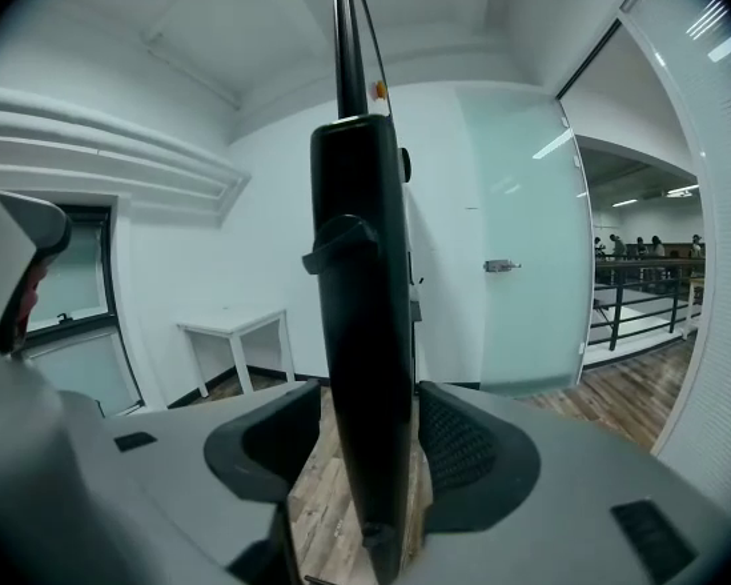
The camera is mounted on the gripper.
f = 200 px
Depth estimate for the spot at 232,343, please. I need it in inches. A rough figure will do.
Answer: 47
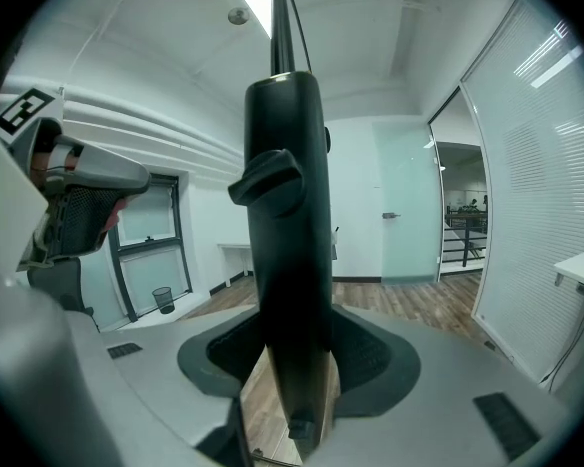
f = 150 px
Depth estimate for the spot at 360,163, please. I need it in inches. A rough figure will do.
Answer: 78
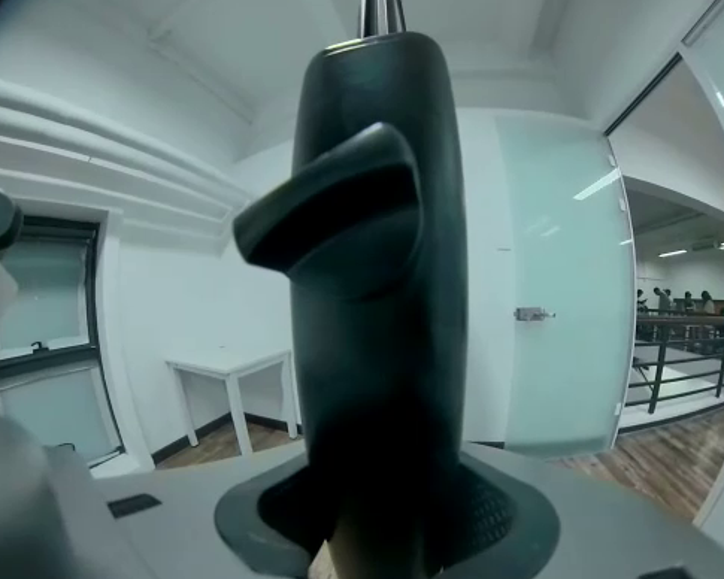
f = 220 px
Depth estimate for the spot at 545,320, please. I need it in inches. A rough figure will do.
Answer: 46
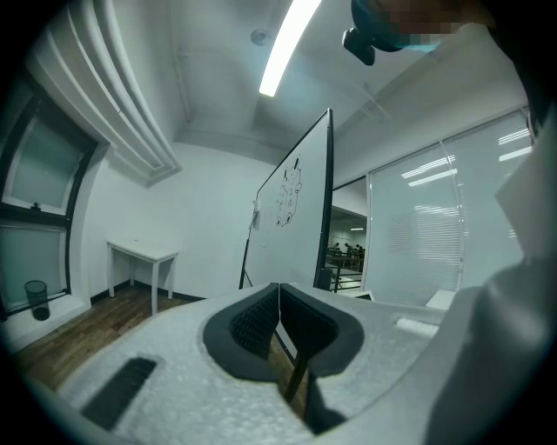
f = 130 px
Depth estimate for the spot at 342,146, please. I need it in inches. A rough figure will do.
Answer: 104
